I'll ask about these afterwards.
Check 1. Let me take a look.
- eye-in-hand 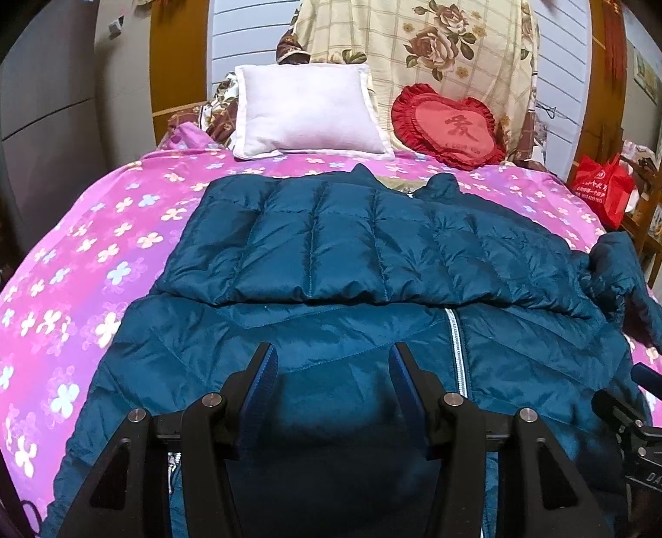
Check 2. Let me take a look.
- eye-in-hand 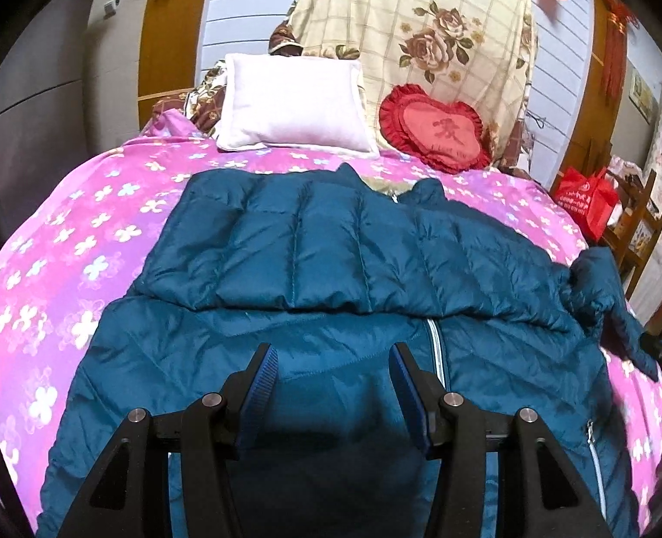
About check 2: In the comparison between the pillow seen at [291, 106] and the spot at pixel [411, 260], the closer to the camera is the spot at pixel [411, 260].
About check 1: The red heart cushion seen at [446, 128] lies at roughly 0.753 m from the camera.
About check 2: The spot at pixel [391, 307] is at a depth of 0.199 m.
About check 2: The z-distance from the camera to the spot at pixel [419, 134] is 0.774 m.
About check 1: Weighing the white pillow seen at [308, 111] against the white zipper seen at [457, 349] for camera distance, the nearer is the white zipper.
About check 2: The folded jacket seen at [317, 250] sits 0.222 m from the camera.
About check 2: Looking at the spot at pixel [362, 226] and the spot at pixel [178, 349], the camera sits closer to the spot at pixel [178, 349].
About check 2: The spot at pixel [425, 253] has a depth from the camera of 0.249 m.
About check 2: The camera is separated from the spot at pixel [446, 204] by 0.379 m.
